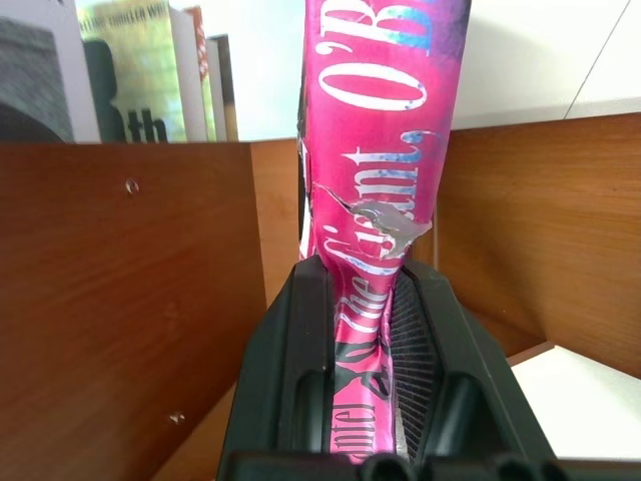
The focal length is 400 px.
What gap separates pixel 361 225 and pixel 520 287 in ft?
0.99

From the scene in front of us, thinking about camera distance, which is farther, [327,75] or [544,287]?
[544,287]

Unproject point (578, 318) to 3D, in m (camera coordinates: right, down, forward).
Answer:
(0.191, 0.056, 0.288)

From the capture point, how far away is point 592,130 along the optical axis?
248mm

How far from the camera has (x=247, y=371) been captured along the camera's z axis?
2.55 inches

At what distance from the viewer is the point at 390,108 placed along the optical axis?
0.07 meters

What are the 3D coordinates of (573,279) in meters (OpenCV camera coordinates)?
(0.185, 0.027, 0.286)

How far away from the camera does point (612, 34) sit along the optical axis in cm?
23.1

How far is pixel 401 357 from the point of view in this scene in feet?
0.28

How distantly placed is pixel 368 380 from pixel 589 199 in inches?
9.51

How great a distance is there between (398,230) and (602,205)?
24.6 cm

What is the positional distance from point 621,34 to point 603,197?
0.316 ft

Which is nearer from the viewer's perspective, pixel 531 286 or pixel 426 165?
pixel 426 165

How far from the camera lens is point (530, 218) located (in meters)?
0.30

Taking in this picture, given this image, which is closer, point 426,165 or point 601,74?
point 426,165

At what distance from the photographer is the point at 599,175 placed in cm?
25.1

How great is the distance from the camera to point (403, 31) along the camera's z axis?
0.209 feet

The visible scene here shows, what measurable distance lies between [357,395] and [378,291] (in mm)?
33

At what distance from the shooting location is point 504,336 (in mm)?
339

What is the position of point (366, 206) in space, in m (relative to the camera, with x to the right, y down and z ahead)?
(0.009, -0.007, 0.076)

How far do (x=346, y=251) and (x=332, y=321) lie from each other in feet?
0.06
